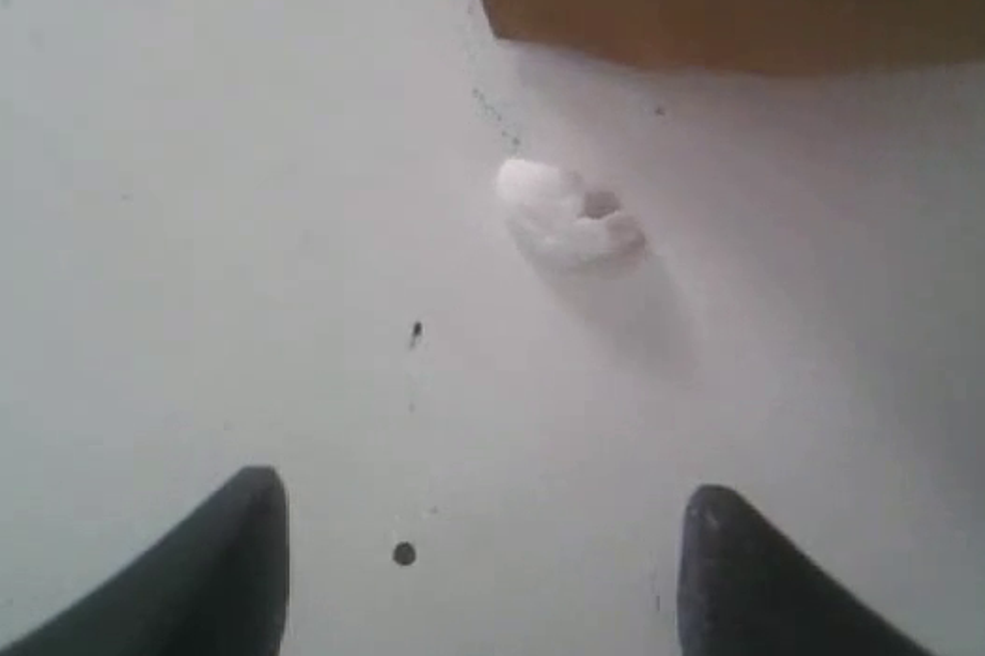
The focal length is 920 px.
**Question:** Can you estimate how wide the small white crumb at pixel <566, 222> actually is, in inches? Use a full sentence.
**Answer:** The small white crumb at pixel <566, 222> is approximately 0.7 in in width.

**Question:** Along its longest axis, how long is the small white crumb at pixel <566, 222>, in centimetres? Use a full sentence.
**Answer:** The overall length of the small white crumb at pixel <566, 222> works out to 3.0 cm.

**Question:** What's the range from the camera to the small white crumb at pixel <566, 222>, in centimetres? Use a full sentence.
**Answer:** Looking through the camera, the small white crumb at pixel <566, 222> is about 17.9 cm away.

